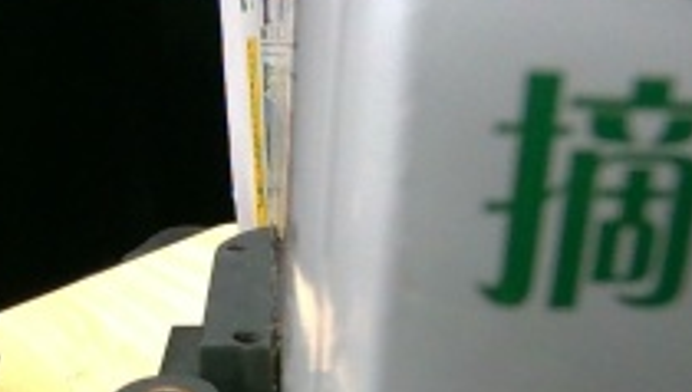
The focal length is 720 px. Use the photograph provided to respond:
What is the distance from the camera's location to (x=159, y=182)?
1807 millimetres

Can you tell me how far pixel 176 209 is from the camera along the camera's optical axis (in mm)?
1869

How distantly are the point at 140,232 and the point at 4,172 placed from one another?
0.407 metres

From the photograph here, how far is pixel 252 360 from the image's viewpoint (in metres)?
0.081

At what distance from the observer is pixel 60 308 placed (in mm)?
635

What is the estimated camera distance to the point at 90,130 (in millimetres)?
1617

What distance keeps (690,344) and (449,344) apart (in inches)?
0.56

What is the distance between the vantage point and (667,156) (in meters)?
0.040

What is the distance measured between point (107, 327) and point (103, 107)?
1.133 metres

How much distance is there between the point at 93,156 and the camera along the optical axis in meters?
1.641

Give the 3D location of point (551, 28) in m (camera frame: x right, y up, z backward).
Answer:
(0.010, 0.008, -0.038)

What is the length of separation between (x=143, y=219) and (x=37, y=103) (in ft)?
1.380

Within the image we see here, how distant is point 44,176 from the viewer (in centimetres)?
155.8

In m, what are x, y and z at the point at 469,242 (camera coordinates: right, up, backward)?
(0.007, -0.003, -0.040)

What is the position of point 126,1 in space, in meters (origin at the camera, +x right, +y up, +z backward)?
(-0.496, 0.437, -1.601)

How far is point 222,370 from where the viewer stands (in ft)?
0.263
